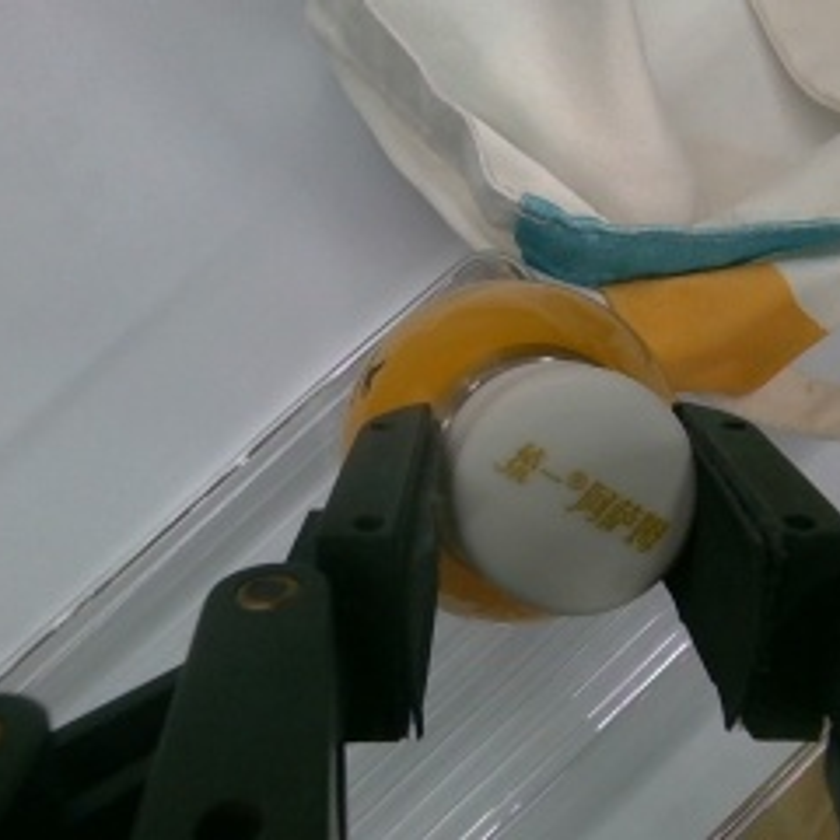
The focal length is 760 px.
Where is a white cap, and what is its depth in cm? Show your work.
Location: (568, 446)
Endpoints: (570, 362), (570, 614)
Size in pixels = 614 - 362 = 252 px
Physical size ≈ 3.1 cm
Depth = focal length × physical size / size in pixels = 760 × 3.1 / 252 = 9.3 cm
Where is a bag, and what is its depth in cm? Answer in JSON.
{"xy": [729, 162], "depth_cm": 26.0}
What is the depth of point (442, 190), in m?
0.200
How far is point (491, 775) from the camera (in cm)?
26.3
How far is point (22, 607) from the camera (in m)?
0.243
